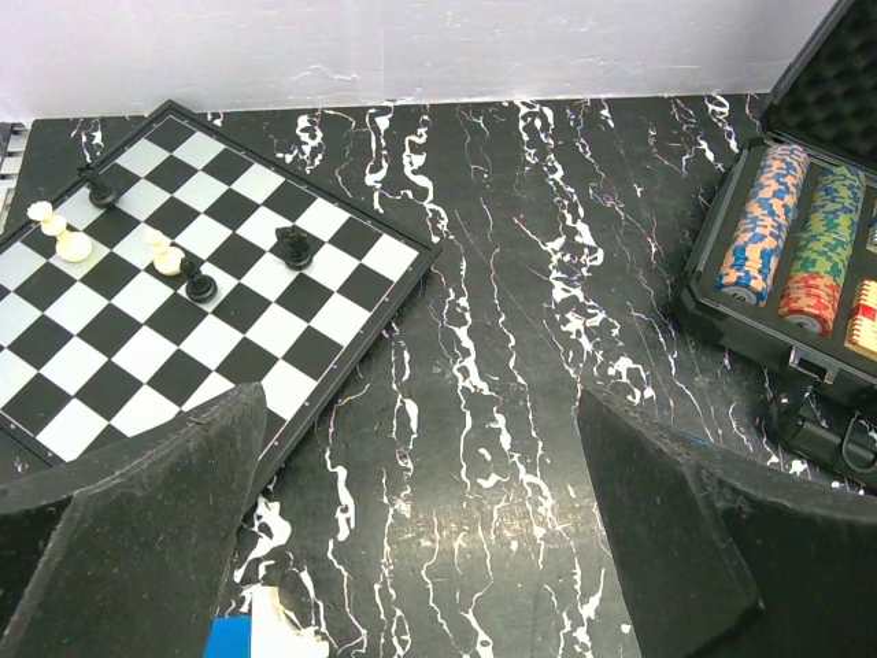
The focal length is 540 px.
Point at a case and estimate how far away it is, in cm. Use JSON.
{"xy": [820, 108], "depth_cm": 48.3}
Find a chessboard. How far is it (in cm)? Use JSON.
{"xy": [107, 350], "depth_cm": 40.7}
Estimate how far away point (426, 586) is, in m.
0.368
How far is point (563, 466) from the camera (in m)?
0.409
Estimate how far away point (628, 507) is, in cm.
11.4
